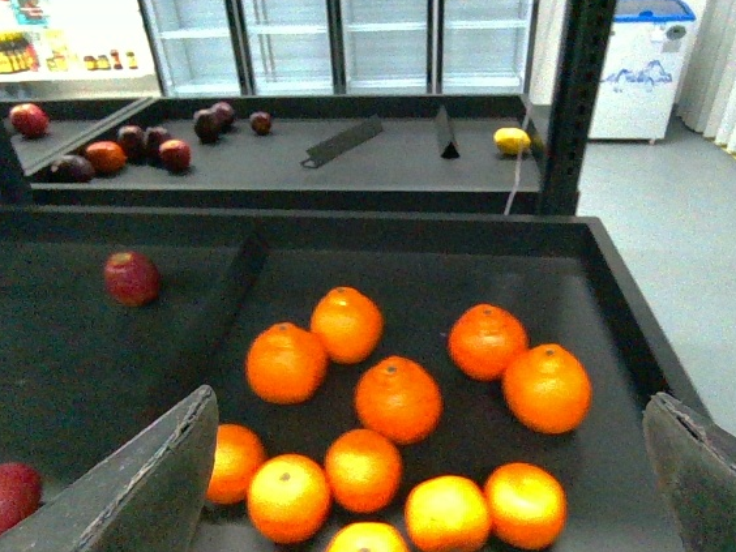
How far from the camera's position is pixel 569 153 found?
87.8cm

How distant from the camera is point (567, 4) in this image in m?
0.749

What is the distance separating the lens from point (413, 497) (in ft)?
1.521

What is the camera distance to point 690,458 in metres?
0.082

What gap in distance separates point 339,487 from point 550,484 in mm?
194

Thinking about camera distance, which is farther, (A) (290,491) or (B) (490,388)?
(B) (490,388)

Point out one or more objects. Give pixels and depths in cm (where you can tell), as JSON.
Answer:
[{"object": "dark post", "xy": [570, 90], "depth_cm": 81.0}, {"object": "lemon", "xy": [512, 141]}]

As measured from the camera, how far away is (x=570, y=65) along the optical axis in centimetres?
79.0

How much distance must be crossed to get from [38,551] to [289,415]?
0.576m

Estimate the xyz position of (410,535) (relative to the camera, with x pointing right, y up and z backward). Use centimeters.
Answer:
(3.8, -23.1, -45.2)

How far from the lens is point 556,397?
1.749 ft

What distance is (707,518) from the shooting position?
79mm

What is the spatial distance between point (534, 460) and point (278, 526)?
0.898 ft

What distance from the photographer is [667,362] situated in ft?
1.954

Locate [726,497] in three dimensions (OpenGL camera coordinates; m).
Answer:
(0.054, -0.033, -0.075)

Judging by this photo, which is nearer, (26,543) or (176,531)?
(26,543)

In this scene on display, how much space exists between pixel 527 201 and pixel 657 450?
0.951 meters

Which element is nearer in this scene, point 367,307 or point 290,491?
point 290,491
